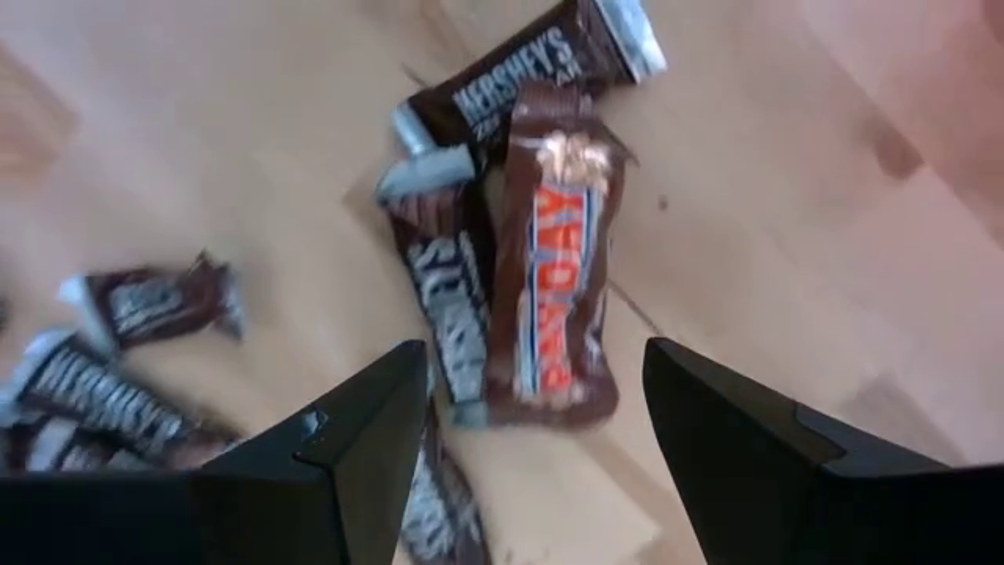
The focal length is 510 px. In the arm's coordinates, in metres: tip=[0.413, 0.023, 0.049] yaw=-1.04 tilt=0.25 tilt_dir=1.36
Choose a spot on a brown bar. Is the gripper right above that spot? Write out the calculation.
Brown bar: at (549, 284)
Going straight down, the gripper lands at: (558, 332)
Gap right in the image ~ -0.002 m
Gap up in the image ~ 0.013 m
Image right, in the arm's axes = (cos(yaw), sin(yaw)) = (cos(-1.04), sin(-1.04)) = (0.506, -0.862)
Image up, in the arm's axes = (-sin(yaw), cos(yaw)) = (0.862, 0.506)
Move = gap right * image right + gap up * image up = -0.002 * (0.506, -0.862) + 0.013 * (0.862, 0.506) = (0.010, 0.008) m
New position = tip + move = (0.413, 0.023) + (0.010, 0.008) = (0.423, 0.031) m
Length of the move = sqrt(0.010**2 + 0.008**2) = 0.013 m
Lined up (within 0.02 m)? 0.013 < 0.02, so yes
